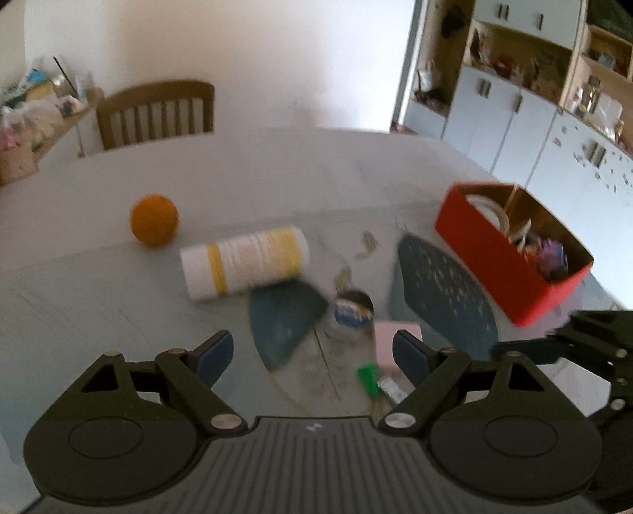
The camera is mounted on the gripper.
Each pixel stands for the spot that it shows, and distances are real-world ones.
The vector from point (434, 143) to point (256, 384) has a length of 25.4 inches.
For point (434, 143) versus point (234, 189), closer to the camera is point (234, 189).
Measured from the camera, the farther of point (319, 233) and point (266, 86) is point (266, 86).
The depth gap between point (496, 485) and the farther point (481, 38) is 64.8 inches.
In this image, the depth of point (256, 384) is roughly 7.9 inches.
